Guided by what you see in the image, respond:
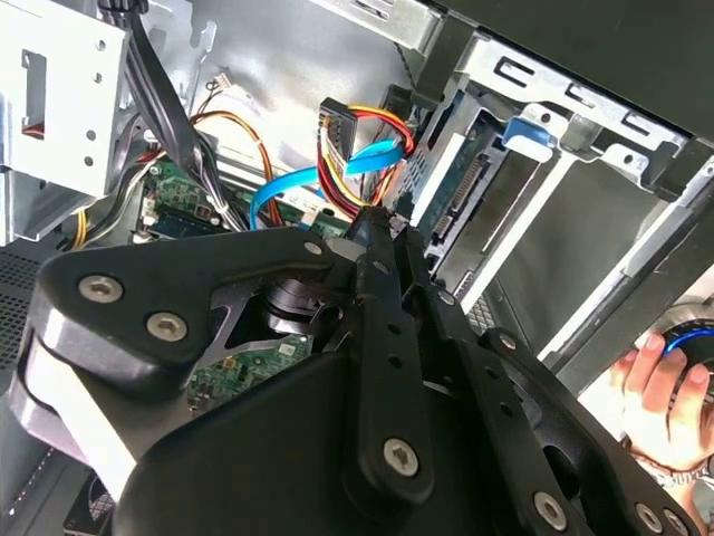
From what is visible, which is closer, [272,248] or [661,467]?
[272,248]

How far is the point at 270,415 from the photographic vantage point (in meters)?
0.068

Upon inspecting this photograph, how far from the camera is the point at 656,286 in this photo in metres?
0.167

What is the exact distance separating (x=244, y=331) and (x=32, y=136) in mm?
113

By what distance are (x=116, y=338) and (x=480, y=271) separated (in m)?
0.153

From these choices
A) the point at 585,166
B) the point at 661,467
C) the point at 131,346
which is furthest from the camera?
the point at 661,467

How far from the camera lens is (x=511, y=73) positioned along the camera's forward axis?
0.434 feet

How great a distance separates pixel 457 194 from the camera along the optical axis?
17.5 centimetres

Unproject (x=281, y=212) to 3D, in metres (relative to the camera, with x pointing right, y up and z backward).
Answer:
(-0.047, 0.034, -0.285)

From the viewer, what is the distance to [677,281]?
0.542 feet

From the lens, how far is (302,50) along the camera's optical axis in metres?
0.282

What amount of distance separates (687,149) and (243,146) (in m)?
0.252

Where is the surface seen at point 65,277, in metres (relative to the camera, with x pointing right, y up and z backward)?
(-0.045, -0.002, -0.069)

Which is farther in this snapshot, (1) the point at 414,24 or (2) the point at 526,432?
(1) the point at 414,24

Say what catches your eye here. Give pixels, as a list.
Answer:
- orange-red power wires (391, 120)

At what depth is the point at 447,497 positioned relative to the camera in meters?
0.068

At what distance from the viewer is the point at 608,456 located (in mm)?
89

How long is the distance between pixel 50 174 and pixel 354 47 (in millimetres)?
195
